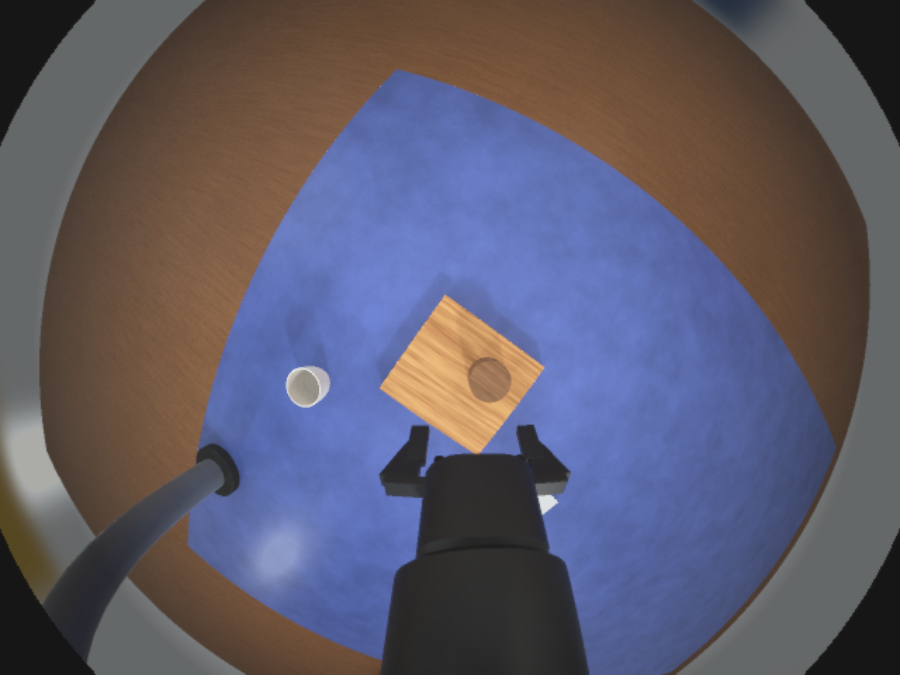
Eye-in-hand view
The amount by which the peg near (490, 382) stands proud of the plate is 3.6 centimetres.
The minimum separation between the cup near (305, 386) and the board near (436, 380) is 6.5 centimetres.
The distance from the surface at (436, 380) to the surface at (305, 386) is 17.3 centimetres.
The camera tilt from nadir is 2°.
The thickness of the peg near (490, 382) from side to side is 4.4 centimetres.
